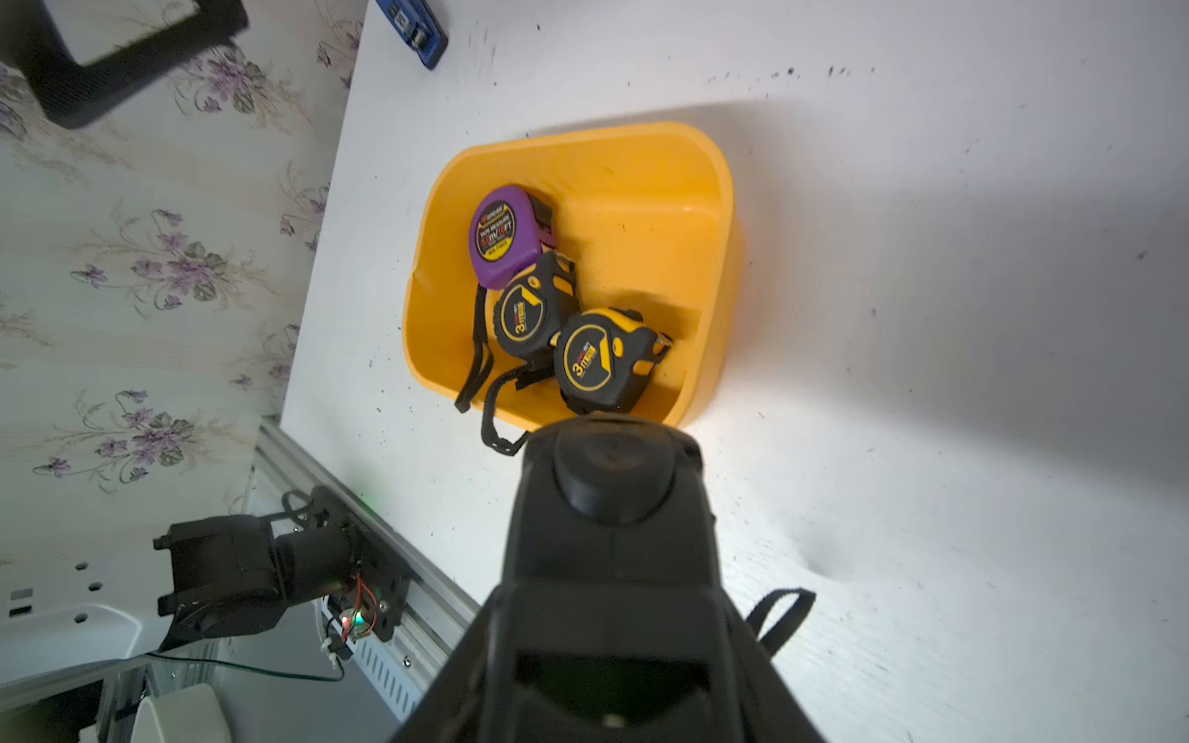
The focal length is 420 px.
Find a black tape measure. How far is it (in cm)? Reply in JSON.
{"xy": [609, 351], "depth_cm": 24.9}
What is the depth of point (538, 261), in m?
0.292
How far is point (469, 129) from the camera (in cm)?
41.1
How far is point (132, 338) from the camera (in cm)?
49.4
